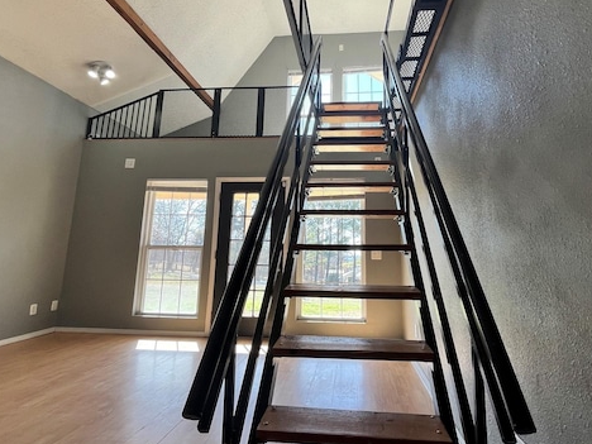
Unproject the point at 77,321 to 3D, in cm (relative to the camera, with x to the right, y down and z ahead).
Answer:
(-285, 129, 500)

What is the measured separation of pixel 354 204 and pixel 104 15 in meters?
3.73

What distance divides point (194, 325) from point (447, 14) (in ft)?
14.6

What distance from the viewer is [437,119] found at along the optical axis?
226 centimetres

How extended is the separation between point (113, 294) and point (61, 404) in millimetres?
2388

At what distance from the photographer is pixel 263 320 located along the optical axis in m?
1.38

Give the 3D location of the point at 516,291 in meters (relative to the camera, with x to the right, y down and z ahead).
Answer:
(0.83, 0.26, 1.25)

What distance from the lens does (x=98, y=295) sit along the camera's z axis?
5.00m

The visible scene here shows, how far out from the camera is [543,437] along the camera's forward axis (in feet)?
3.59

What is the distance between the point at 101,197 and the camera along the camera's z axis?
17.0ft

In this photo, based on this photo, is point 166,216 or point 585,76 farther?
point 166,216

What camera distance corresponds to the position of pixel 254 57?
662 cm

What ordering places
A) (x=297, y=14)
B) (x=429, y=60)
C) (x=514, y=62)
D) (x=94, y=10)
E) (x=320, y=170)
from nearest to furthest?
(x=514, y=62), (x=429, y=60), (x=297, y=14), (x=94, y=10), (x=320, y=170)

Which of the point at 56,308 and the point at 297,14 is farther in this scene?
the point at 56,308

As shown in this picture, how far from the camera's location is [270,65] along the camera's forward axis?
666cm

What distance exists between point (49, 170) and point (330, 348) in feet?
16.2

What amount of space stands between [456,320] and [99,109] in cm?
580

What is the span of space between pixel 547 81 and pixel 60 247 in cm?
571

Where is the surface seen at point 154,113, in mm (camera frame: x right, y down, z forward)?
(-2239, -1780, 5711)

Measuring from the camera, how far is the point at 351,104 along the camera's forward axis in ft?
13.3

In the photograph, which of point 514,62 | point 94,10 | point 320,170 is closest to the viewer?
point 514,62

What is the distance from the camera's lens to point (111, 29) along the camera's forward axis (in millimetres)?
4093

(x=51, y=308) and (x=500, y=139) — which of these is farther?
(x=51, y=308)
